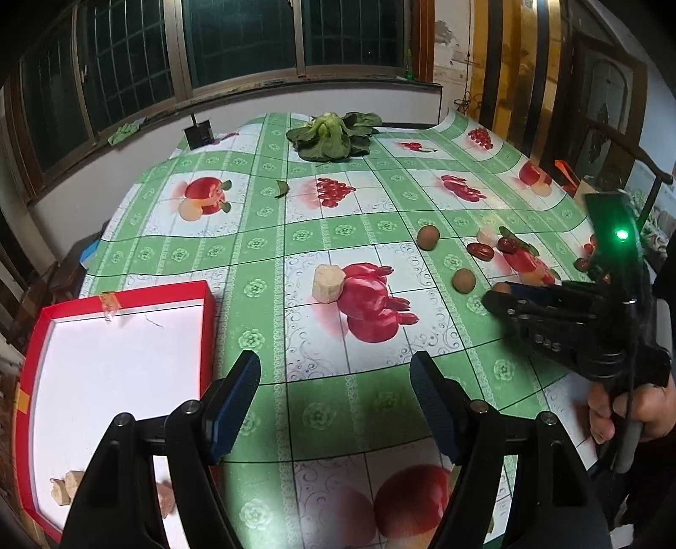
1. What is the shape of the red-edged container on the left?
The container appears to be rectangular.
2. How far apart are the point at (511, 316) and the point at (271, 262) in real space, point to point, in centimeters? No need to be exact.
22 centimetres
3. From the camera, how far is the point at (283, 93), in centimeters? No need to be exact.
98 centimetres
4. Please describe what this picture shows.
The picture shows a table covered with a green and white fruit-patterned cloth, on which there are a leafy green vegetable, several small brown items, a pale block-like piece and a shallow red-edged box, with black gripper jaws in the foreground and a person's hand holding a black device at the right.
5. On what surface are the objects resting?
A table with a patterned tablecloth
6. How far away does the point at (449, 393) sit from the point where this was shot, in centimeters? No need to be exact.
8 centimetres
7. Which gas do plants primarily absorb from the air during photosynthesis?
Carbon dioxide
